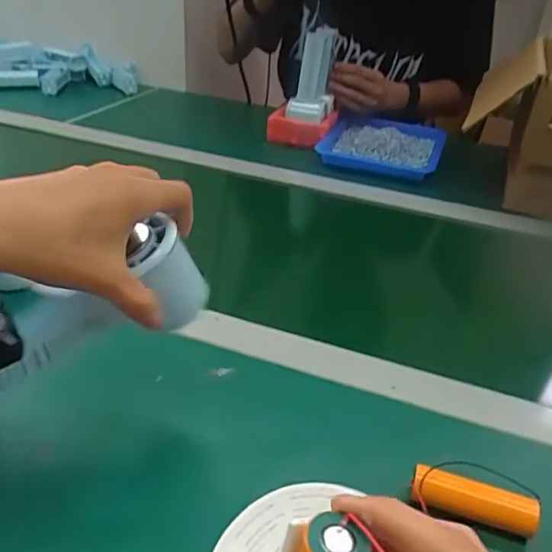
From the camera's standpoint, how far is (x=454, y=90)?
39.82 inches

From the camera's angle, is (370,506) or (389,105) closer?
(370,506)

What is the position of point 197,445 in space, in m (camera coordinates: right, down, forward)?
(-0.055, 0.120, 0.386)

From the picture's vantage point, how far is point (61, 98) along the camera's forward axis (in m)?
1.04

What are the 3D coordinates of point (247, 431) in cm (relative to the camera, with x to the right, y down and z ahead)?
(-2.1, 11.4, 40.0)

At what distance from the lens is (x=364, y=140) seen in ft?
2.70

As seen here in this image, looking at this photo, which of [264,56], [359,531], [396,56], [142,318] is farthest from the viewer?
[264,56]

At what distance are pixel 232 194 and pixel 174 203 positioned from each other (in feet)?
1.63

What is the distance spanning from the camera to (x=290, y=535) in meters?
0.18

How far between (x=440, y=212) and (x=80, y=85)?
2.642ft

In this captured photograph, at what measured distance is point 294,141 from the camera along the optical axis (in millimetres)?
845

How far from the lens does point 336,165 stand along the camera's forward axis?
0.79 m

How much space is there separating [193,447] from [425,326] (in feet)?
2.53

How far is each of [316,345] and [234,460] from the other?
120 millimetres

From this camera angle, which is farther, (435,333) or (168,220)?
(435,333)

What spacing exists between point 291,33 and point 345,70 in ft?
0.79

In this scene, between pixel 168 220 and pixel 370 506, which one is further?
pixel 168 220

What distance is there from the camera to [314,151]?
0.81 meters

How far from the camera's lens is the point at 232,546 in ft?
0.89

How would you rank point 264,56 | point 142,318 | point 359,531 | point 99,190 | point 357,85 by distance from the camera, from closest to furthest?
point 359,531, point 99,190, point 142,318, point 357,85, point 264,56

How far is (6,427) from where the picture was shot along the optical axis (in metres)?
0.34

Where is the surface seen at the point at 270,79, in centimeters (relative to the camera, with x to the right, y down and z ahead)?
(-1.3, -44.0, 122.2)

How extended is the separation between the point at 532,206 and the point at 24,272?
2.023 feet
